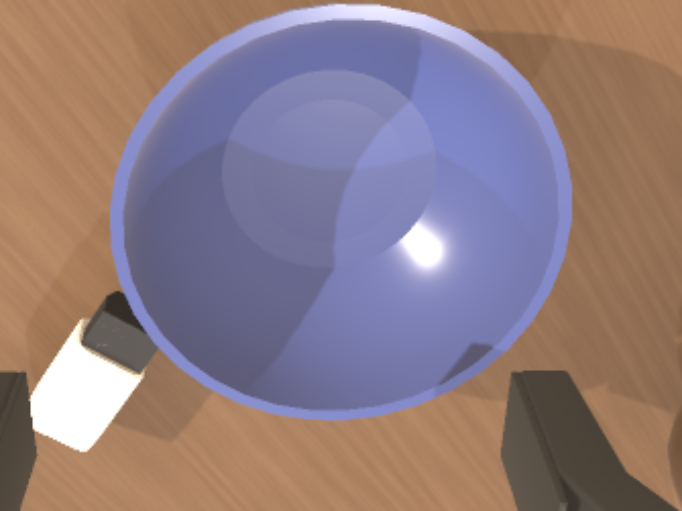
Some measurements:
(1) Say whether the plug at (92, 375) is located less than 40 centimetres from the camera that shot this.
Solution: yes
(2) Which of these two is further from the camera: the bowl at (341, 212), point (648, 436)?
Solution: point (648, 436)
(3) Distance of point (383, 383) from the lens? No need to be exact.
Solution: approximately 26 centimetres
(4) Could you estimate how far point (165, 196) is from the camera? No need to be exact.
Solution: approximately 25 centimetres
